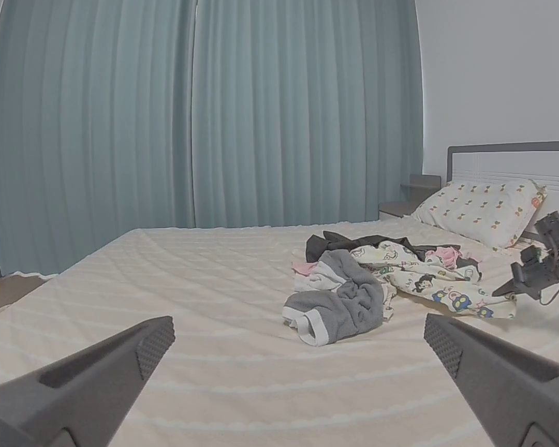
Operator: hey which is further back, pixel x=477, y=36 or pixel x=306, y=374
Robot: Pixel x=477, y=36
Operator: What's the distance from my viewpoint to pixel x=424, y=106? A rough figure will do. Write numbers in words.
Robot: One hundred seventy-one centimetres
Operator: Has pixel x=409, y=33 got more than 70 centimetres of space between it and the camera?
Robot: Yep
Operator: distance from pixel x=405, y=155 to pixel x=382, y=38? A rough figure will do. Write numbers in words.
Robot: Ninety-one centimetres
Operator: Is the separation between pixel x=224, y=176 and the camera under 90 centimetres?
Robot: Nope
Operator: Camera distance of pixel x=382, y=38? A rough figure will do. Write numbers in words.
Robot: One hundred fifty-eight centimetres
